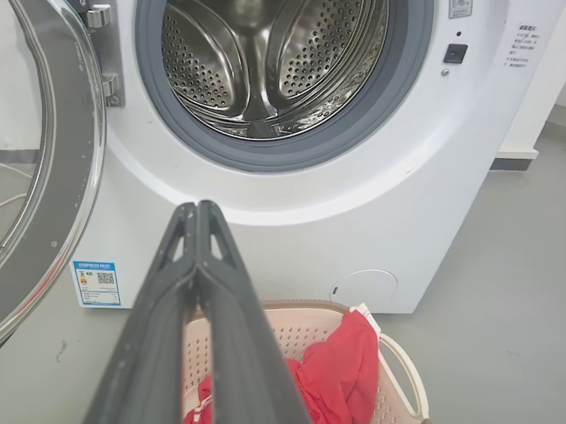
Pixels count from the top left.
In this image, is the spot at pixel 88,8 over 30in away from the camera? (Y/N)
N
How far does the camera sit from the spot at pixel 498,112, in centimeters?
50.7
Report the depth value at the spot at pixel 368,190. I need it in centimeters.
56.1
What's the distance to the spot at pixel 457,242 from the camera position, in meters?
0.982
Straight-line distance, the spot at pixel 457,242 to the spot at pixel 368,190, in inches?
20.5
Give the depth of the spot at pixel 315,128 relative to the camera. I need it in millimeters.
537
